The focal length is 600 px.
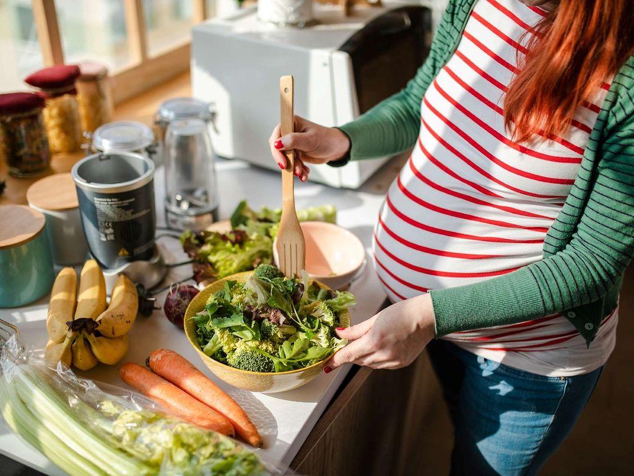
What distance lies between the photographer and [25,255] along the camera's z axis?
3.27ft

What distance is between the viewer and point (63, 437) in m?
0.76

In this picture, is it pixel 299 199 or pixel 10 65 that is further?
pixel 10 65

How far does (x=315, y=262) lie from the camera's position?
1.19 meters

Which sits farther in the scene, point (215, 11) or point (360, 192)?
point (215, 11)

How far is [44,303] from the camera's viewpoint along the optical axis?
1.07 meters

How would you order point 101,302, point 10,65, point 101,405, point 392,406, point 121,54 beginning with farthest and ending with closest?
point 121,54, point 10,65, point 392,406, point 101,302, point 101,405

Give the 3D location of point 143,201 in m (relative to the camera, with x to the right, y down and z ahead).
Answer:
(-0.30, -0.06, 1.04)

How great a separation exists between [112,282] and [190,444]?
1.54 ft

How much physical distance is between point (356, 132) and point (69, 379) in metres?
0.61

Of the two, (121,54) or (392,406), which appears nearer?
(392,406)

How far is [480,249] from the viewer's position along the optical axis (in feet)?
2.93

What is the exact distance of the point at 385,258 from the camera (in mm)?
993

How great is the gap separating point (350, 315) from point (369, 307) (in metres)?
0.07

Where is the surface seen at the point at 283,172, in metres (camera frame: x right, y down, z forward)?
(-0.05, -0.11, 0.96)

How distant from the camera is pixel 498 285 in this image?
31.3 inches

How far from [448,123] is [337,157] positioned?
0.75ft

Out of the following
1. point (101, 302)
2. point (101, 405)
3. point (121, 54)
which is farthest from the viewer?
point (121, 54)

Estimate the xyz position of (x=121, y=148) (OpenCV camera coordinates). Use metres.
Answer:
(-0.40, -0.18, 1.23)

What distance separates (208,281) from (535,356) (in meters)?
0.58

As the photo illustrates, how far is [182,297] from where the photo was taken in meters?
1.01

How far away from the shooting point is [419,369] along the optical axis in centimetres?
144

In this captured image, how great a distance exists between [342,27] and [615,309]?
2.88ft
